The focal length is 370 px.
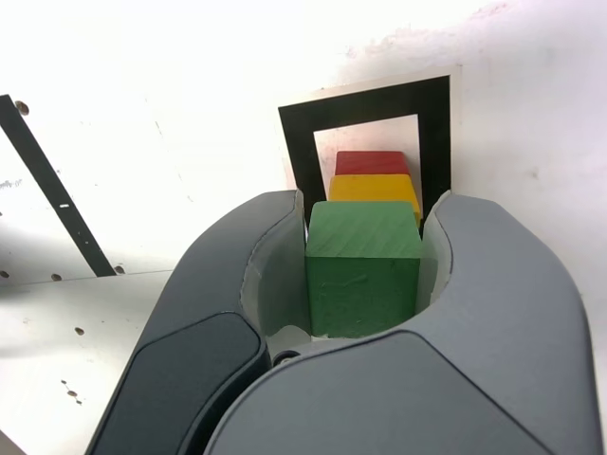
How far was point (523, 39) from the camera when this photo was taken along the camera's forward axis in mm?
188

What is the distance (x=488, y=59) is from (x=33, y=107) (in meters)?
0.278

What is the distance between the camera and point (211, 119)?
0.755 feet

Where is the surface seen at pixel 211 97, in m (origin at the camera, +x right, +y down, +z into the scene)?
(-0.054, -0.079, 0.223)

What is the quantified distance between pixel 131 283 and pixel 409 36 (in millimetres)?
278

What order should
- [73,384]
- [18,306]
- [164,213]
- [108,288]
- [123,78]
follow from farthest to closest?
1. [73,384]
2. [18,306]
3. [108,288]
4. [164,213]
5. [123,78]

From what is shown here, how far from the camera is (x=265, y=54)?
0.207 meters

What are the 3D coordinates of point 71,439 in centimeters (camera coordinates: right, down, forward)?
(-29.8, 27.5, 47.7)

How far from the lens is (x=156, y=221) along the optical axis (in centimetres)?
27.6

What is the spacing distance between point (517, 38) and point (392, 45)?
63 mm

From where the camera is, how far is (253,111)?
0.736 feet

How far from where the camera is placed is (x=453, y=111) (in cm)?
21.0

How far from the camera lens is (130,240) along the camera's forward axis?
0.948ft

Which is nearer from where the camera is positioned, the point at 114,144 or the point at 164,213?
the point at 114,144

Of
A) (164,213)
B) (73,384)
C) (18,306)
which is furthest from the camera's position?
(73,384)

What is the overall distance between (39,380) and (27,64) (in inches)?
13.93

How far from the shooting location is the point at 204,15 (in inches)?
7.88

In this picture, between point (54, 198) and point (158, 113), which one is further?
point (54, 198)

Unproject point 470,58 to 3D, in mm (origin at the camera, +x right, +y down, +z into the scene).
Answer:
(91, -90, 195)

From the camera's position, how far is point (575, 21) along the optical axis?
0.597 ft

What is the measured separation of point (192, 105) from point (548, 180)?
22.3 cm

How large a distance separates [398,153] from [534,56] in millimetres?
83

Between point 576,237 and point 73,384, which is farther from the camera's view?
point 73,384
